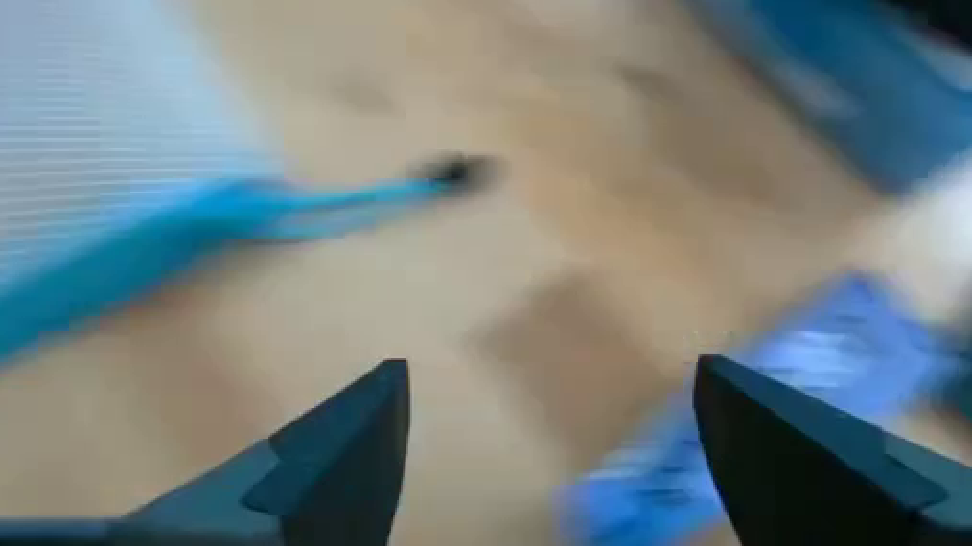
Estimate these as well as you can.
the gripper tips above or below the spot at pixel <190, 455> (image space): Above.
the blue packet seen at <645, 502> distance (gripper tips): 3 inches.
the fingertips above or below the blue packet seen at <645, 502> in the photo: Above.
